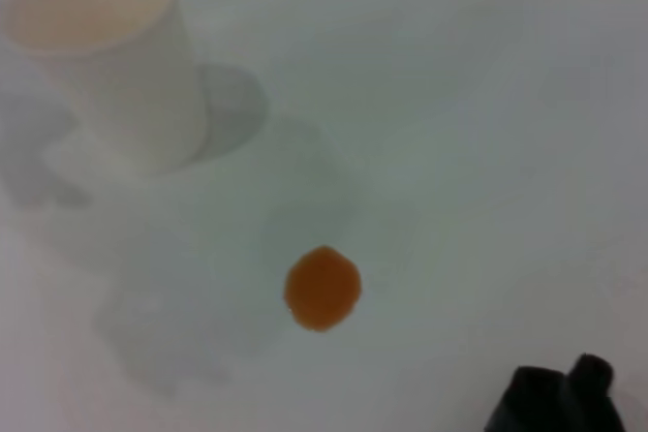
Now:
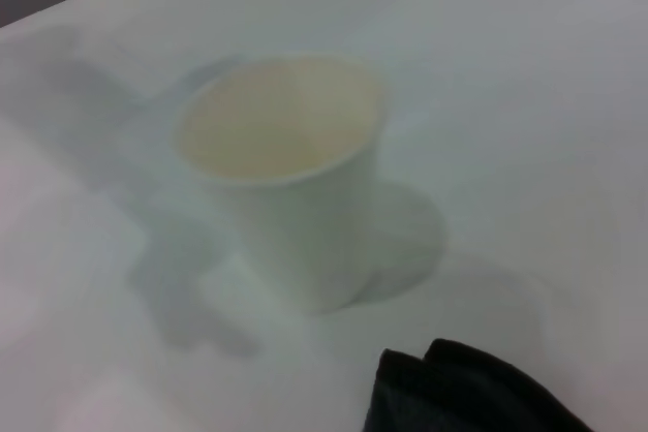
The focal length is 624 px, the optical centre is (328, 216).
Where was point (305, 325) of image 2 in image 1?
[142, 187]
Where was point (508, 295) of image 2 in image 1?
[303, 148]
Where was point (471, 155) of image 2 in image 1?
[283, 43]
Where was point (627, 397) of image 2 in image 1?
[380, 209]
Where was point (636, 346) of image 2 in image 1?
[391, 174]
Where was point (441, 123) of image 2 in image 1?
[260, 18]
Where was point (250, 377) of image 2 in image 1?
[96, 231]
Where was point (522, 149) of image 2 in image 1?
[323, 35]
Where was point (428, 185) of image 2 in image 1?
[246, 70]
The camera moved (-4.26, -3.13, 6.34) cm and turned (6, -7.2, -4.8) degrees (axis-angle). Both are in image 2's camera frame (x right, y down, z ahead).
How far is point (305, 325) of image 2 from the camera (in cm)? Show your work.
Same point in image 1: (142, 187)
Lens distortion: small
With the camera's turn undone = (142, 187) rotated by (-6, 7.2, 4.8) degrees = (225, 241)
Shift in y = 241 - 325 = -84 px
Pixels from centre = 241 - 216 = 25 px
Depth = (focal length * move down - pixels from centre * move ahead) / shift = (624 * (-3.13) - 25 * 6.34) / (-84) = (-1953.12 - 158.5) / (-84) = -2111.62 / (-84) = 25.1 cm
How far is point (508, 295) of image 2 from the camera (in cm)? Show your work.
Same point in image 1: (303, 148)
Lens distortion: small
With the camera's turn undone = (303, 148) rotated by (-6, 7.2, 4.8) degrees = (384, 215)
Shift in x = 384 - 508 = -124 px
Pixels from centre = 384 - 328 = 56 px
Depth = (focal length * move right - pixels from centre * move ahead) / shift = (624 * (-4.26) - 56 * 6.34) / (-124) = (-2658.24 - 355.04) / (-124) = -3013.28 / (-124) = 24.3 cm
